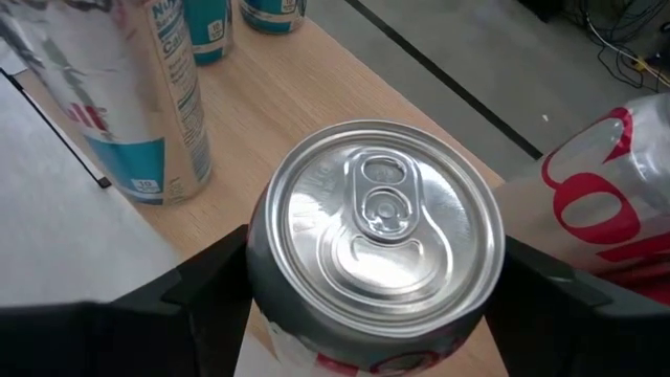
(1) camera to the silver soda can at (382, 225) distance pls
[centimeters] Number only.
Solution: 7.5
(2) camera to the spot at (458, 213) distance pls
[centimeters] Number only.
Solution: 8.1
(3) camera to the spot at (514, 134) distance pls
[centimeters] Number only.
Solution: 169.4
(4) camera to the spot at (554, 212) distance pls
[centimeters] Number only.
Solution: 15.7
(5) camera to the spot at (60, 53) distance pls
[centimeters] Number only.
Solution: 9.5
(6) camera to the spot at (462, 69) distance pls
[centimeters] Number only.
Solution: 182.7
